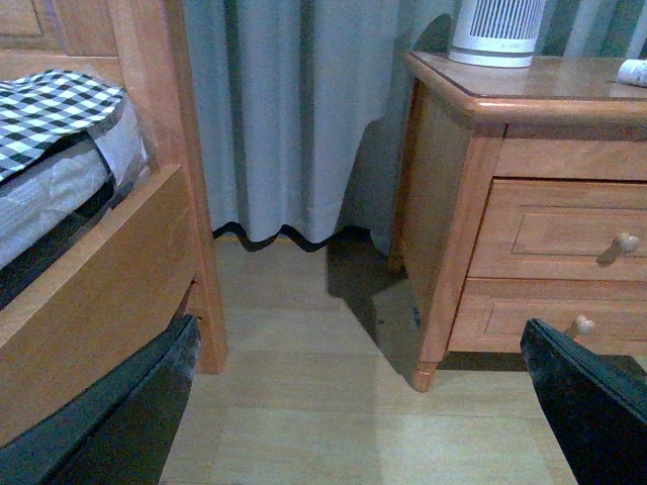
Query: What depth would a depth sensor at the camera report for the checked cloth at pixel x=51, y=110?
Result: Close to 363 mm.
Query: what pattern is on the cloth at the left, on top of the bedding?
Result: dark and white checks
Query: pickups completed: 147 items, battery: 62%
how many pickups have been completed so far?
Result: 147 items have been picked up so far.
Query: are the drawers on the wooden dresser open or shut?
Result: they're shut
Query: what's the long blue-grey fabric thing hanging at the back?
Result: it's a curtain.
